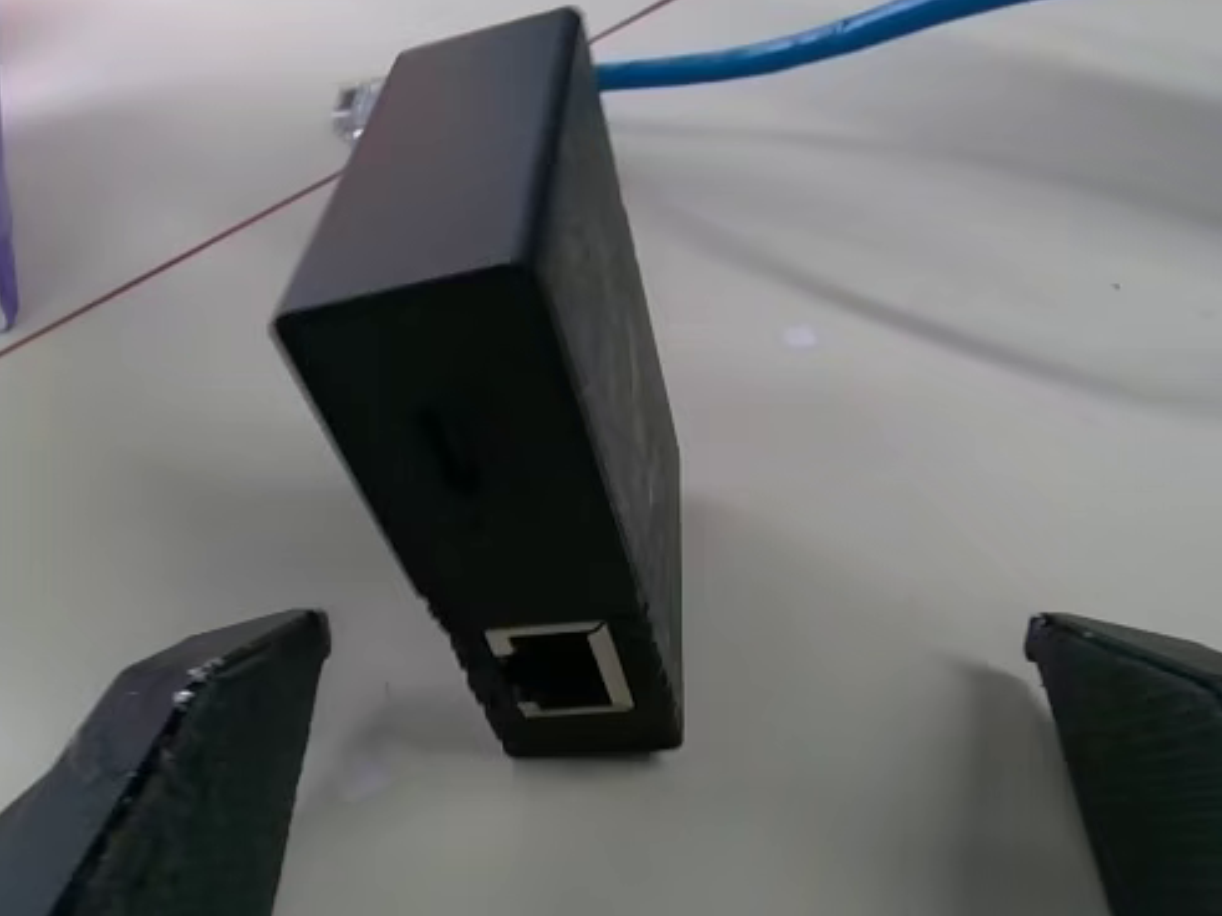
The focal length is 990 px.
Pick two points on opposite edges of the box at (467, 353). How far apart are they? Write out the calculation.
Actual size ≈ 6.8 cm
Opposite edges: (401, 54), (558, 756)
Apparent size = √((558 − 401)² + (756 − 54)²) = 719 px
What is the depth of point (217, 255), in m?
0.177
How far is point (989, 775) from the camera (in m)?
0.098
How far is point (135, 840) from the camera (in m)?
0.062
